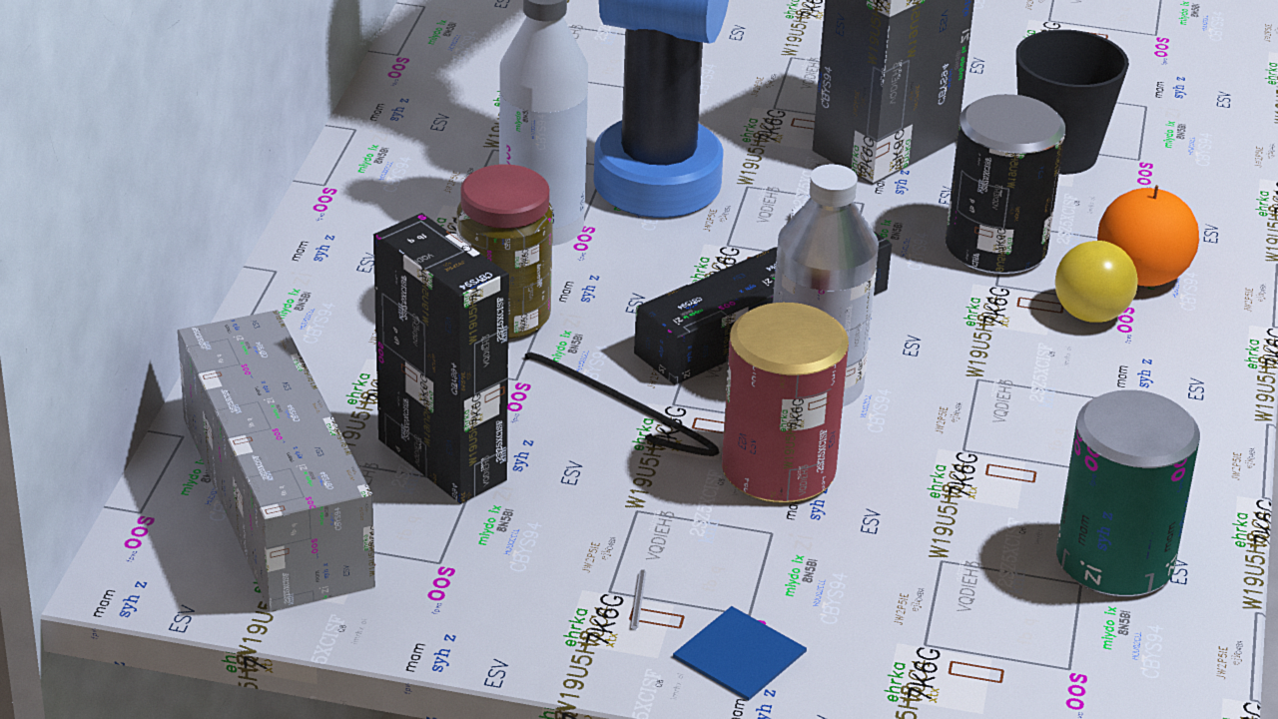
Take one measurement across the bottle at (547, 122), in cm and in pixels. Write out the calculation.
True size: about 6.1 cm
Endpoints: (499, 122), (586, 122)
Size in the image = 586 - 499 = 87 px
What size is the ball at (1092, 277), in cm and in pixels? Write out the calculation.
True size: about 5.6 cm
Endpoints: (1067, 252), (1125, 310)
Size in the image = sqrt((1125 - 1067)^2 + (310 - 252)^2) = 82 px
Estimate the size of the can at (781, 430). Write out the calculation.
True size: about 12.7 cm
Endpoints: (775, 502), (792, 302)
Size in the image = sqrt((792 - 775)^2 + (502 - 302)^2) = 201 px
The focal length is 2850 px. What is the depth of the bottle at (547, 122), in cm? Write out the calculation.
Depth = focal length * true size / size in the image = 2850 * 6.1 / 87 = 199.8 cm
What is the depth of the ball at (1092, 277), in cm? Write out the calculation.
Depth = focal length * true size / size in the image = 2850 * 5.6 / 82 = 194.6 cm
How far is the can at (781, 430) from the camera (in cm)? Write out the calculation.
Depth = focal length * true size / size in the image = 2850 * 12.7 / 201 = 180.1 cm
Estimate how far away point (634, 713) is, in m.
1.65
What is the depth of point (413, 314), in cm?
175.2
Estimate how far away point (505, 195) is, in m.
1.89
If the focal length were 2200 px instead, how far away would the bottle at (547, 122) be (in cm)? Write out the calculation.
Depth = focal length * true size / size in the image = 2200 * 6.1 / 87 = 154.3 cm
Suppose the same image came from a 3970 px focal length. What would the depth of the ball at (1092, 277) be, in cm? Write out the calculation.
Depth = focal length * true size / size in the image = 3970 * 5.6 / 82 = 271.1 cm
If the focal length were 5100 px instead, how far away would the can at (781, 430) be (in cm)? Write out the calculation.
Depth = focal length * true size / size in the image = 5100 * 12.7 / 201 = 322.2 cm
